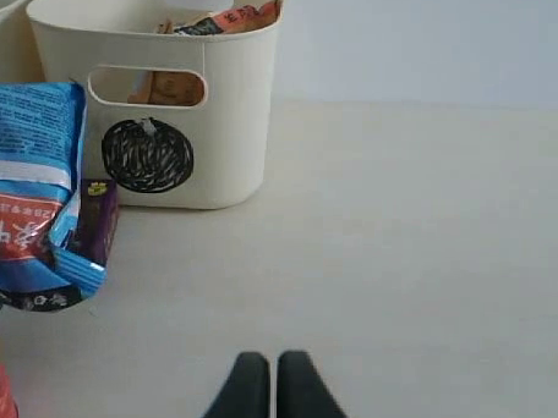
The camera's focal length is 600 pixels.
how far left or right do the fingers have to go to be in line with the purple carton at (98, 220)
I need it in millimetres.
Left: 121 mm
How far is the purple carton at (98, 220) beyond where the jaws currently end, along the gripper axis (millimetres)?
288 mm
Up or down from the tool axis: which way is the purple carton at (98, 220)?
Down
